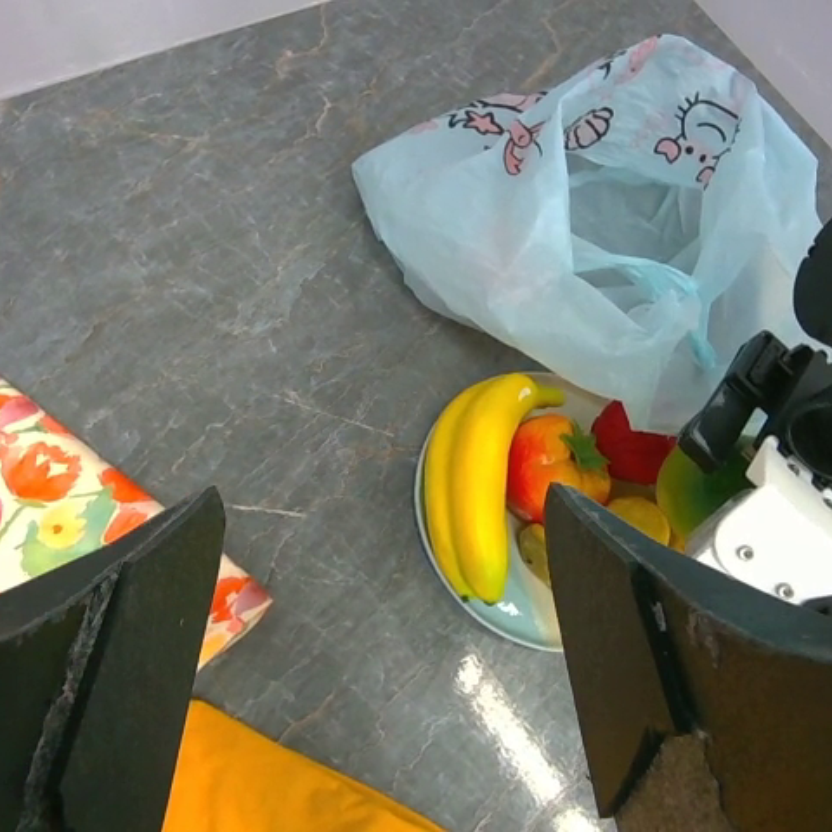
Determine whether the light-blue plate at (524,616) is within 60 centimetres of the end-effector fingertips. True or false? true
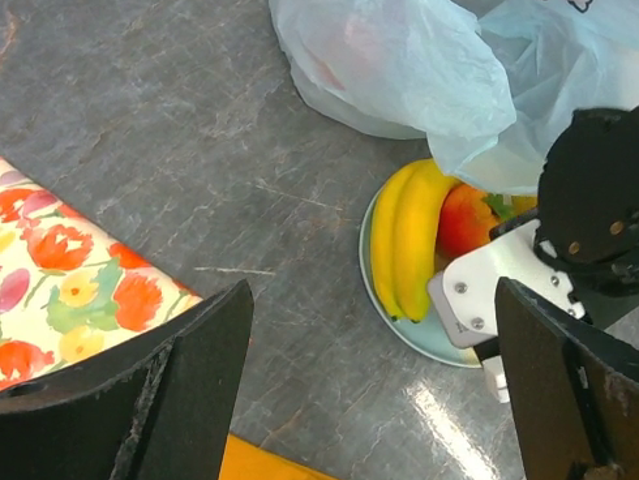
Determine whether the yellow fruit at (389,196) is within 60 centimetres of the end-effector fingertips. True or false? true
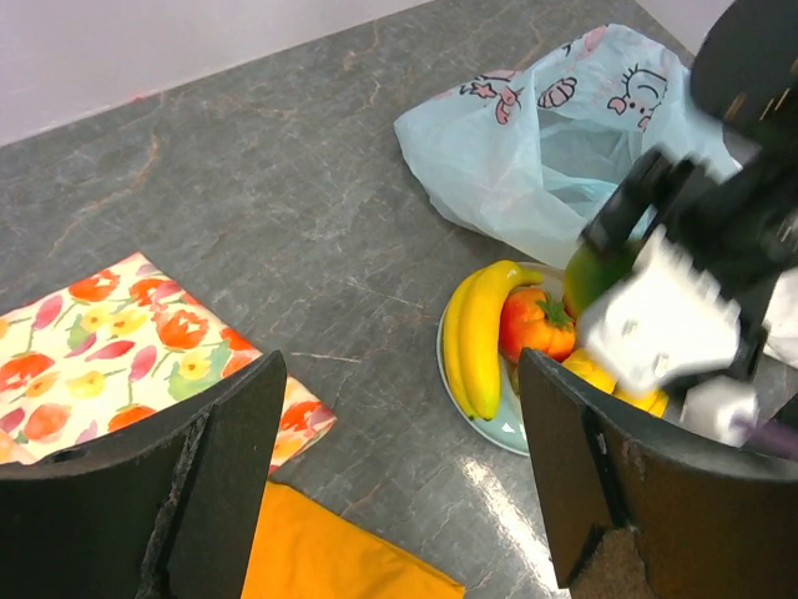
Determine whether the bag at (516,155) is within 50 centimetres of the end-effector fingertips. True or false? true
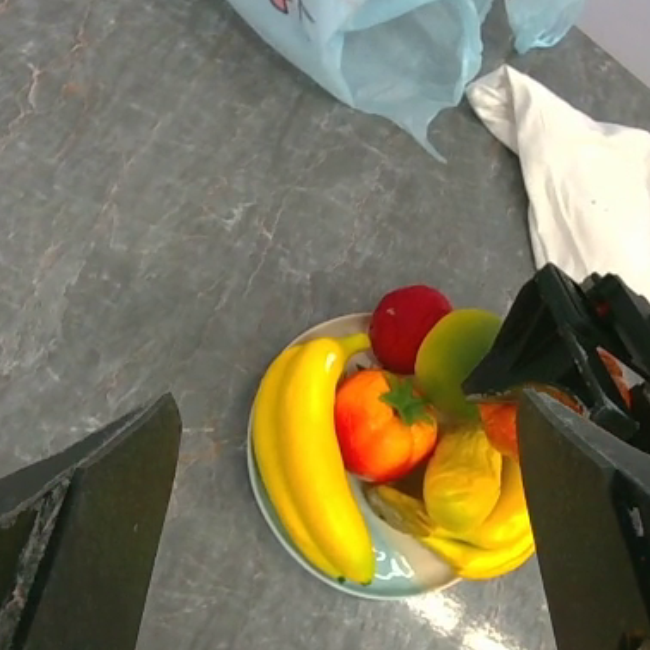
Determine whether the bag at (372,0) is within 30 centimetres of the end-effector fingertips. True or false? false
